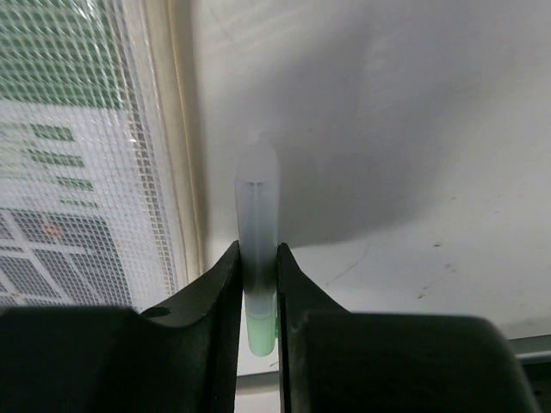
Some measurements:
<question>Let me know how far beyond the point at 156,360 the point at 302,296 sits along the viewing direction. Give it in cm. Digits only.</question>
<answer>4.2</answer>
<question>What is the direct line distance between the point at 302,296 and the point at 427,15, in cm? Digits only.</question>
<answer>8.3</answer>
<question>How far are the point at 250,21 and the point at 318,95 from each other, in cm? Digits only.</question>
<answer>3.0</answer>
<question>How far are the point at 156,360 and the point at 351,138 from each other, in cm? Digits only.</question>
<answer>9.4</answer>
<question>How far does the point at 263,196 lie from the point of view of this shot, in cm? Digits only.</question>
<answer>10.4</answer>
<question>Work out how far the point at 250,21 is from the camera's viewpoint. Give it in cm. Digits only.</question>
<answer>9.5</answer>
<question>From the camera's viewpoint, is the point at 427,15 closer in than the point at 351,138?</question>
<answer>yes</answer>
